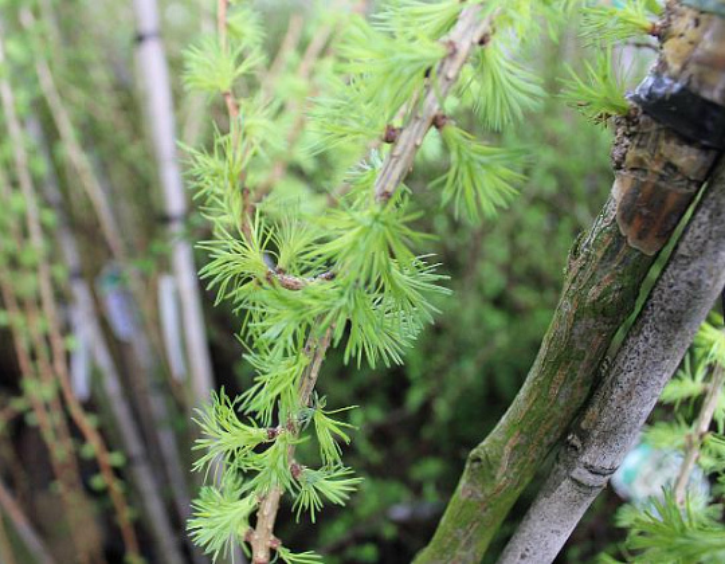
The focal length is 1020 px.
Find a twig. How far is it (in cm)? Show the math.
Location: (432, 100)
Edges: (377, 200), (481, 7)
Size in pixels = √((481 − 377)² + (200 − 7)²) = 219 px
True size ≈ 6.5 cm
Distance from the camera = focal length × true size ÷ size in pixels = 1020 × 6.5 ÷ 219 = 30.3 cm
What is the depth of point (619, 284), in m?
0.319
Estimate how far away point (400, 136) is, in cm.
30.8
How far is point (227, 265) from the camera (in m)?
0.343
